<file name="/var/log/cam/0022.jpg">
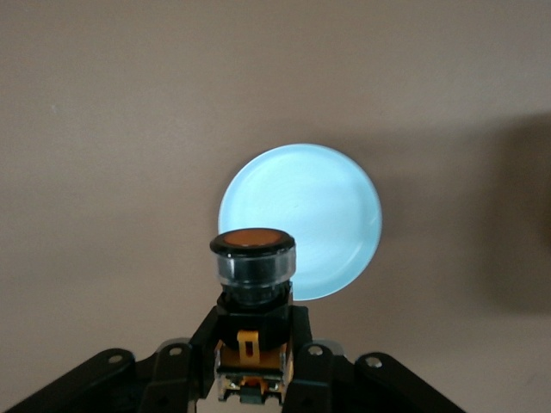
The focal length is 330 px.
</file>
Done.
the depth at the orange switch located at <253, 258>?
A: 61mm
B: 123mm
B: 123mm
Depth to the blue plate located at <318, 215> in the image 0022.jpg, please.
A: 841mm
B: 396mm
B: 396mm
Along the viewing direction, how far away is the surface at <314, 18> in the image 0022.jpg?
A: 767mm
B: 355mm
B: 355mm
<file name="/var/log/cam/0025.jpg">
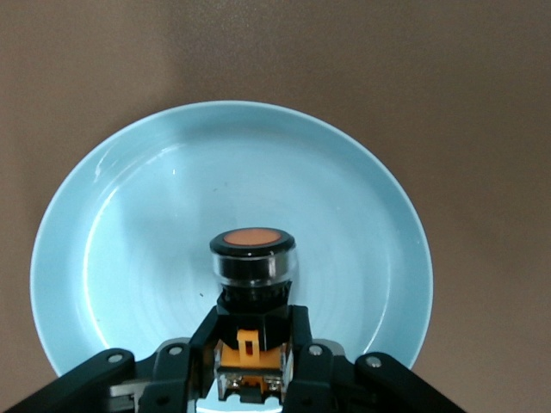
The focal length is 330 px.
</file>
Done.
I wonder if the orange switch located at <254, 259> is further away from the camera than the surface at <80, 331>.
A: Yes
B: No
B: No
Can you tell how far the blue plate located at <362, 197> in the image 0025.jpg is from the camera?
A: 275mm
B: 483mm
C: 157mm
C: 157mm
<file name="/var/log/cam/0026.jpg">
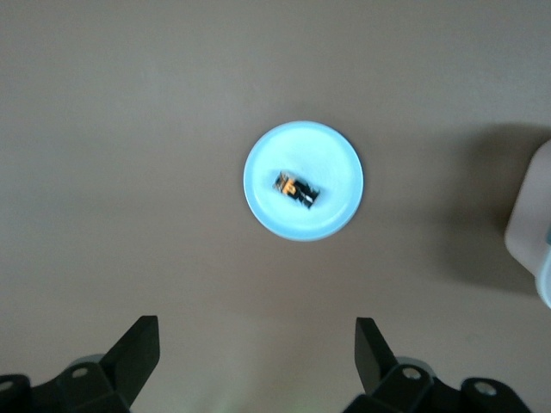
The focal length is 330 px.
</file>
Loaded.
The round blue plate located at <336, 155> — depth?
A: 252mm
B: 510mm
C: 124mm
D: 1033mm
B: 510mm
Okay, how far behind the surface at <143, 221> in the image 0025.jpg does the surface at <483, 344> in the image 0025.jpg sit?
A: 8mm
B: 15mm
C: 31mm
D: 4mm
C: 31mm
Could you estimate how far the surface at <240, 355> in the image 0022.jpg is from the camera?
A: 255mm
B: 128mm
B: 128mm
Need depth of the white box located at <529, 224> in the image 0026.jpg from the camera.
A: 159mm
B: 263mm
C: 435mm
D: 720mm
C: 435mm
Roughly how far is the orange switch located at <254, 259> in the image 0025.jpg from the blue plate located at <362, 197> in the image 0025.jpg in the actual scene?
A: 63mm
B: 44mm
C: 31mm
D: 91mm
A: 63mm
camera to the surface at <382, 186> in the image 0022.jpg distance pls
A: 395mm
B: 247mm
A: 395mm
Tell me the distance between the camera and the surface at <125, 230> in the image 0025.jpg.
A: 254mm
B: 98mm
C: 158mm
C: 158mm
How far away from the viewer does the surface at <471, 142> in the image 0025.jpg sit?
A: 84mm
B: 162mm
B: 162mm
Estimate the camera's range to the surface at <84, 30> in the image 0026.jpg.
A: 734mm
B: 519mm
B: 519mm
